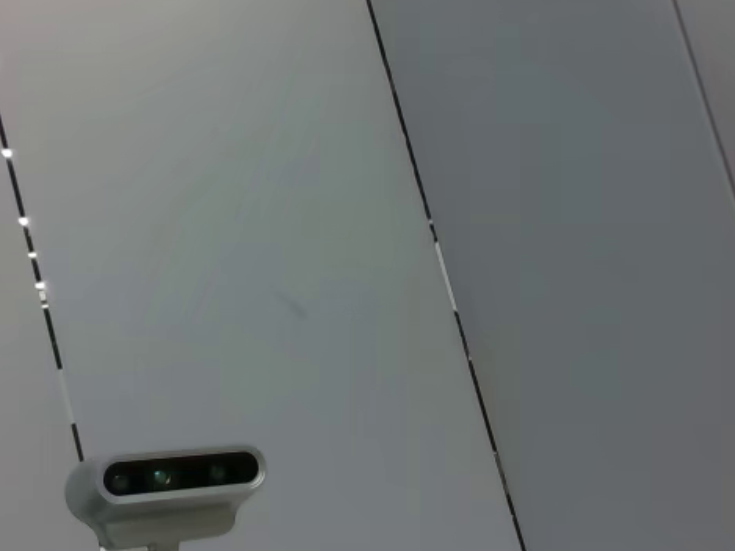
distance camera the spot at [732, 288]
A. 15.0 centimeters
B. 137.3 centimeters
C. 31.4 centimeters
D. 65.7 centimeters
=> D
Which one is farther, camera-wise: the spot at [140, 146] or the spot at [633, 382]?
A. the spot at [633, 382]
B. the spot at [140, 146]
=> B
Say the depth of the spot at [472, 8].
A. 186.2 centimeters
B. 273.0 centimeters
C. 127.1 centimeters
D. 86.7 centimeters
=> D
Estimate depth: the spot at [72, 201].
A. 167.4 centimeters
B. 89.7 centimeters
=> B
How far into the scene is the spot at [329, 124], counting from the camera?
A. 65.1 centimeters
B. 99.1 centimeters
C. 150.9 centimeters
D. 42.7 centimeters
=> B
